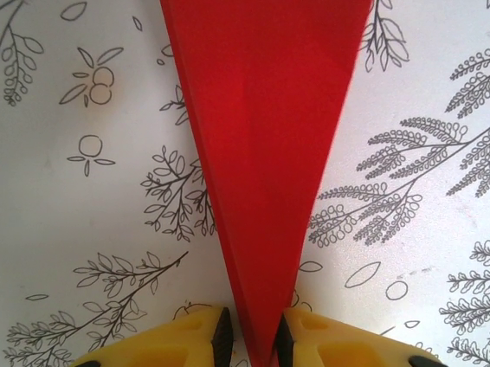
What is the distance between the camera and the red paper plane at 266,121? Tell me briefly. Maybe 8.1 cm.
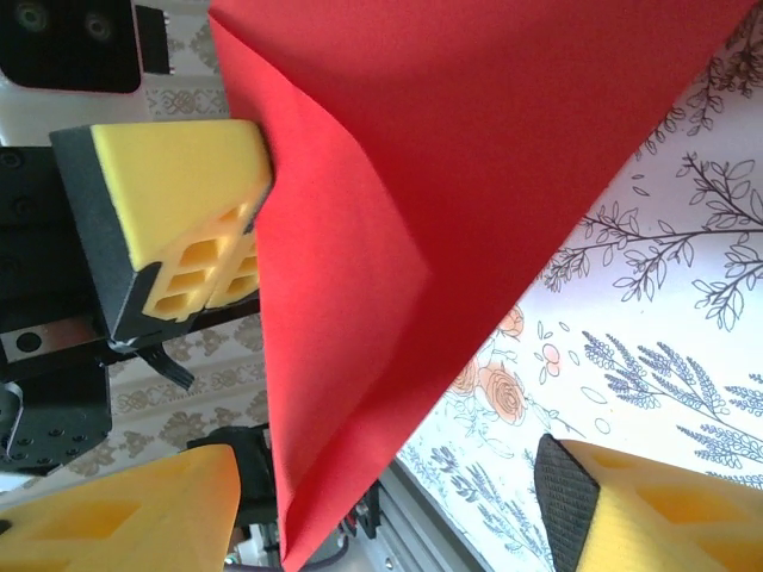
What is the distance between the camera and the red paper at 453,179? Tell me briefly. Maybe 7.8 cm.
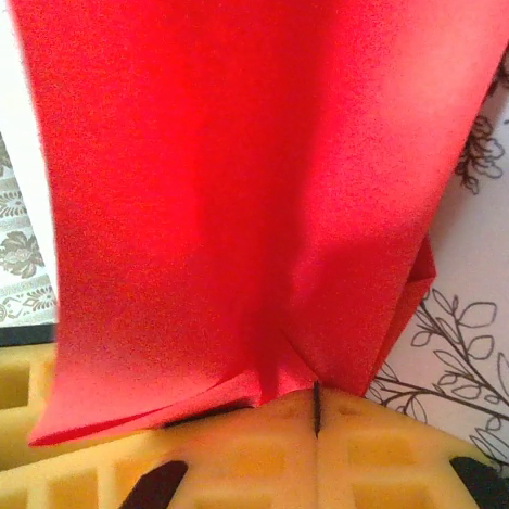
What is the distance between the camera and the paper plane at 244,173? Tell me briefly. Maybe 6.0 cm.
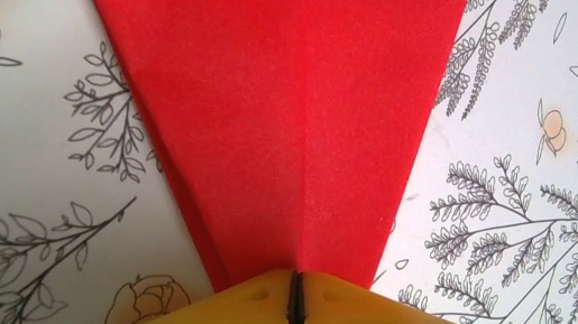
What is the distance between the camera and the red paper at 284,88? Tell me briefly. Maybe 9.1 cm.
